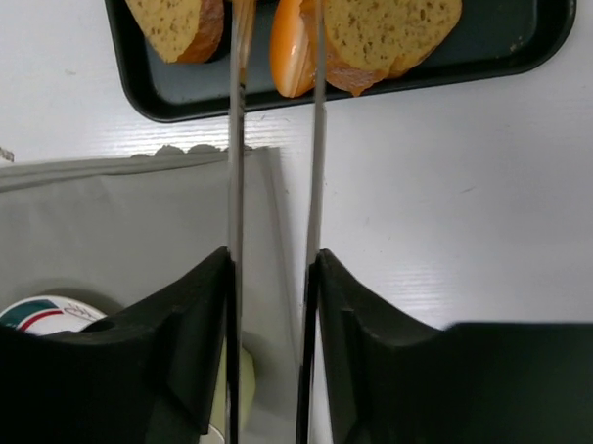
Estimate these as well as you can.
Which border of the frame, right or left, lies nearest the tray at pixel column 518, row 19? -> Right
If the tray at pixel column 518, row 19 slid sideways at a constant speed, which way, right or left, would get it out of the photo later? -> Left
